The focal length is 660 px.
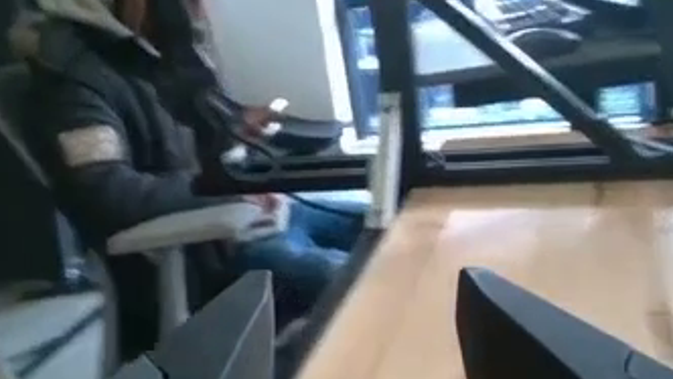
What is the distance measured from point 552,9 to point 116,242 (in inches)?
33.97

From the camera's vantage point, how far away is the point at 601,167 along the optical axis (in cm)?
65.9

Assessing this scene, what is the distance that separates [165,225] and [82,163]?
0.193 metres

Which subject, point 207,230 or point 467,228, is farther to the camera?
point 207,230

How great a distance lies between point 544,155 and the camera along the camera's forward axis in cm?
70.7

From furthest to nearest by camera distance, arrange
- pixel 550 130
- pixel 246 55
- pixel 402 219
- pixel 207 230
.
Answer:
pixel 246 55, pixel 207 230, pixel 550 130, pixel 402 219

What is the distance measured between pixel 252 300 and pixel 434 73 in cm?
92.4

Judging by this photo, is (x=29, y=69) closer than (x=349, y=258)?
No

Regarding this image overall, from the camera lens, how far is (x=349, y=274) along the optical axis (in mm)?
558

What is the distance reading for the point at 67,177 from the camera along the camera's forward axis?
1.096m

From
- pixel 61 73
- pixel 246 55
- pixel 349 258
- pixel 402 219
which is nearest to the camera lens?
pixel 349 258

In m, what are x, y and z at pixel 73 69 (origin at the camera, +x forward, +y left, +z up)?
(1.121, 0.459, 0.209)

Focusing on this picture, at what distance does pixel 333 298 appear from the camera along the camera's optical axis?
20.44 inches

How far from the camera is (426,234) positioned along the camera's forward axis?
611 mm

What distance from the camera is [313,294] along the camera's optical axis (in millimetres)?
1181

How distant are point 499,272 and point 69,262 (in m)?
2.521

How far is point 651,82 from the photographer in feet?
3.153

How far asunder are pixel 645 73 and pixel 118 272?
0.912 m

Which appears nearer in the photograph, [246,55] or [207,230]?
[207,230]

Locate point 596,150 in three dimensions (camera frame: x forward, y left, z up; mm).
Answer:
(685, -268, 40)

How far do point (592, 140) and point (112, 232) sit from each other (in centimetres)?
78.1

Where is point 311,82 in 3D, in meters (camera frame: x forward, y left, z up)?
(3.604, 0.143, 0.593)

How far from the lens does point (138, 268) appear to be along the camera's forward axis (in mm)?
1136
